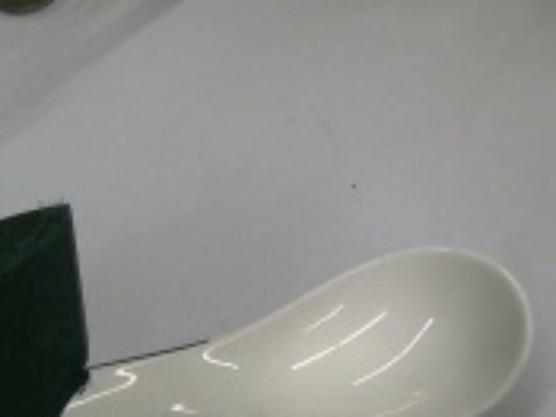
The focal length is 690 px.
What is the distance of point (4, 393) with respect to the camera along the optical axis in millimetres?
76

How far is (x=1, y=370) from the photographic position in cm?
7.5

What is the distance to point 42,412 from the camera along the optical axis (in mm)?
83

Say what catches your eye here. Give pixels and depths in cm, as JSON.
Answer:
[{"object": "white ceramic spoon", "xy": [382, 342], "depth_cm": 16.2}]

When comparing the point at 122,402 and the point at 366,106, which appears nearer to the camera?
the point at 122,402

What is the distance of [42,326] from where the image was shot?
0.081m

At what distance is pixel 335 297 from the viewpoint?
16.5 centimetres

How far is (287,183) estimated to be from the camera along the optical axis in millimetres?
194

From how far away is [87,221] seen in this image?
182 mm

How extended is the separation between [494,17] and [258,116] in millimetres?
105

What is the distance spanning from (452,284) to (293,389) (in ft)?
0.145

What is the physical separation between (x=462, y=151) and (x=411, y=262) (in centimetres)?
5.7

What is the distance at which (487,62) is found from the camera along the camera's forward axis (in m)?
0.234

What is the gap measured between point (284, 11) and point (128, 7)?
0.053m

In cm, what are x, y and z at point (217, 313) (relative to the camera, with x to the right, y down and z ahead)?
(-1.4, 2.5, 16.7)

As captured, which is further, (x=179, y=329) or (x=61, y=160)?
(x=61, y=160)

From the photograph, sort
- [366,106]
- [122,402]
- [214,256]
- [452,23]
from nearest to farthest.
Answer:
[122,402]
[214,256]
[366,106]
[452,23]

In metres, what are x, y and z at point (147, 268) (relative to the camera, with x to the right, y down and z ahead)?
(-0.031, 0.015, 0.174)
